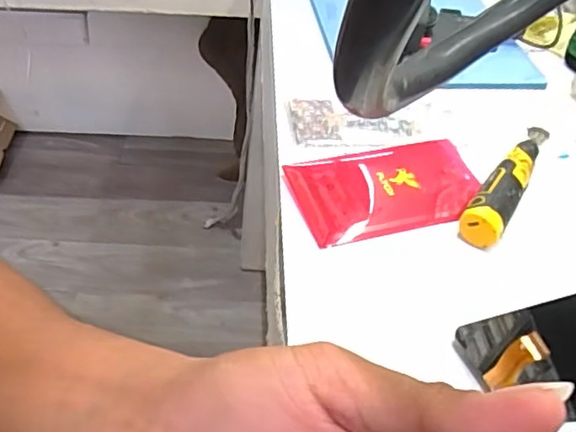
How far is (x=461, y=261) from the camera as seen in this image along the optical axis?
0.460 meters

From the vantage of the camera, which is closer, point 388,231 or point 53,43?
point 388,231

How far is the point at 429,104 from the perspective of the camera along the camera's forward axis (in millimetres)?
563

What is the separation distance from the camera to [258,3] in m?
0.882

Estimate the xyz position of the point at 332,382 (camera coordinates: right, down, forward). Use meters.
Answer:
(0.013, 0.051, 0.178)

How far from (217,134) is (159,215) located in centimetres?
36.3

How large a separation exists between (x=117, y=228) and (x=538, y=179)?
113.9 cm

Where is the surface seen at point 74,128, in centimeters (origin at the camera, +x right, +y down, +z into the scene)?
(-64.4, -26.4, 161.4)

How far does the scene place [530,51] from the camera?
67.1 cm

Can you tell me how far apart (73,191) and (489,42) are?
1384 millimetres

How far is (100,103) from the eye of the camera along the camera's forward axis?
1568 millimetres

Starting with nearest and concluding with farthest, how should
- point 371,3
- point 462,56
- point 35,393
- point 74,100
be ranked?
point 371,3 < point 35,393 < point 462,56 < point 74,100

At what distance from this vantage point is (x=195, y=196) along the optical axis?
1559mm

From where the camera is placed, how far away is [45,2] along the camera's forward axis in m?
0.832

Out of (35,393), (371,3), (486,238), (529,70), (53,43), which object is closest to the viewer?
(371,3)

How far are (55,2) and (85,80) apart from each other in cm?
69.6

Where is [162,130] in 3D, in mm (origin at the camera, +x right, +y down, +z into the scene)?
(-386, -262, 1679)

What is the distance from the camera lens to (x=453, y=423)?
16.0 centimetres

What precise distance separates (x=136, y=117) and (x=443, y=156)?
4.219 feet

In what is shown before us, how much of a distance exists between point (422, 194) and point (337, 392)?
322 mm

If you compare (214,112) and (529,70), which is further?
(214,112)

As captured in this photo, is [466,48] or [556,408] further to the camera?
[466,48]

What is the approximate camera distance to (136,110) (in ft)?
5.302
